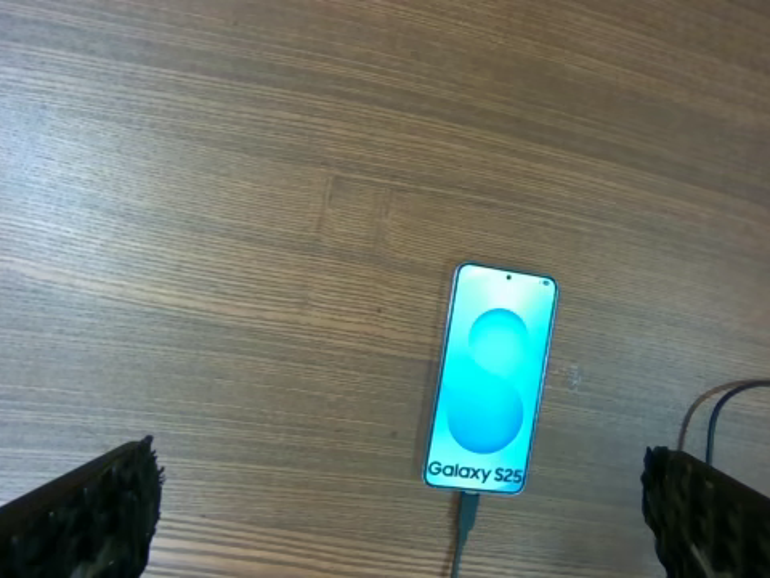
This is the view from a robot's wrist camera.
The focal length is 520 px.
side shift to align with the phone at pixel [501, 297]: Right by 58 mm.
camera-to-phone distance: 338 mm.
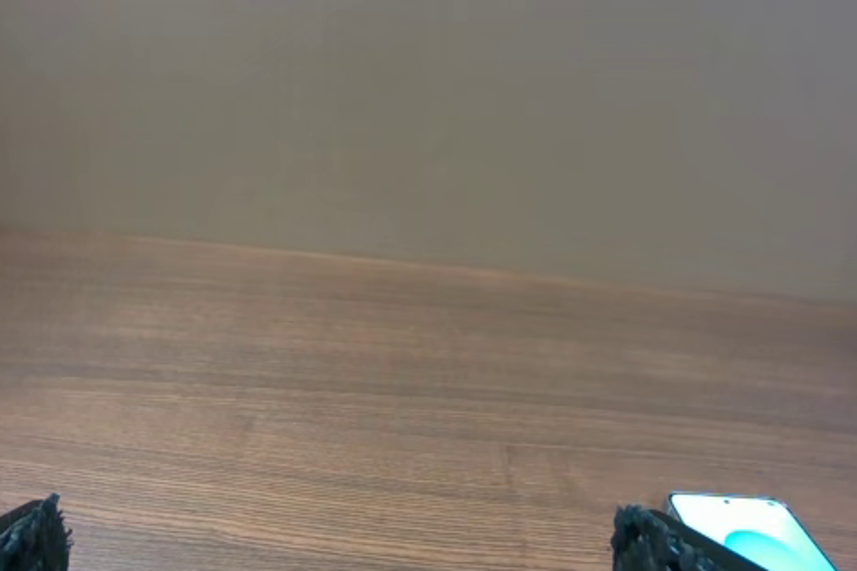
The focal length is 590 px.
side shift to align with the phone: Right by 224 mm.
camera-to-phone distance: 325 mm.
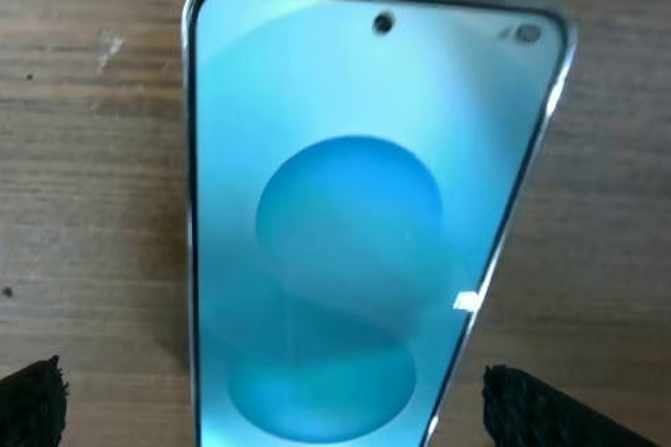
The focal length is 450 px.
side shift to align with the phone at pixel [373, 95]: Right by 18 mm.
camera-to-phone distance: 86 mm.
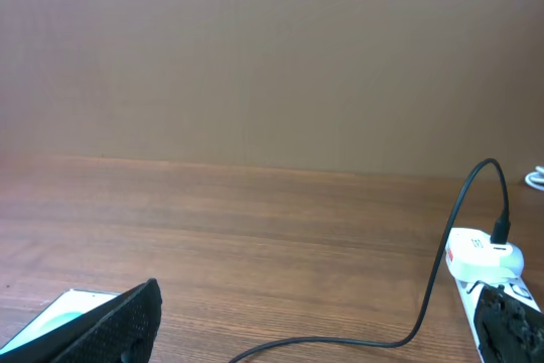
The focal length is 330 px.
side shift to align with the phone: Left by 244 mm.
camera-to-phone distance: 324 mm.
